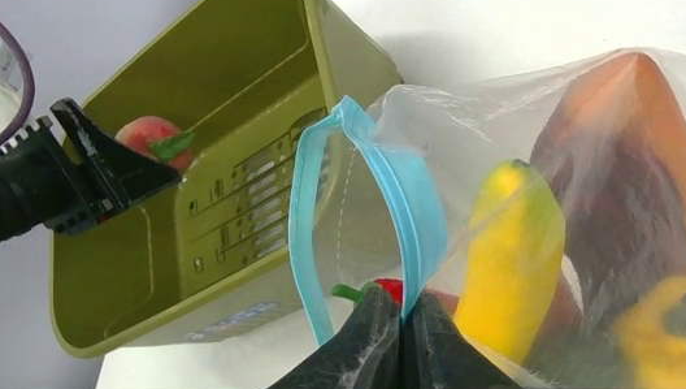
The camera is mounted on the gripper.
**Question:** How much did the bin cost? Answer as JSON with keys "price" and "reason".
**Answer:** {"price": null, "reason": "The photo doesn't show what the bin cost, so I can't tell."}

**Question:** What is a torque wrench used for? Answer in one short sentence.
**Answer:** A torque wrench is used to tighten bolts or nuts to a specific torque.

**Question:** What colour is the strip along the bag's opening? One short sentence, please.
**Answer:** The strip along the bag's opening is light blue.

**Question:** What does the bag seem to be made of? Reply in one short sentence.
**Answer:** The bag seems to be made of clear plastic.

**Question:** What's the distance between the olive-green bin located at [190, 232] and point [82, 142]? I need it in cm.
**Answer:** 23.1 centimeters

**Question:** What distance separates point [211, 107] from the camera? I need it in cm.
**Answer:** 65.0 centimeters

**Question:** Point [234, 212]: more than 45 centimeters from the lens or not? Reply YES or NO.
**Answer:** YES

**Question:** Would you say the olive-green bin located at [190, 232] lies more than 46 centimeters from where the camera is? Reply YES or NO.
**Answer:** YES

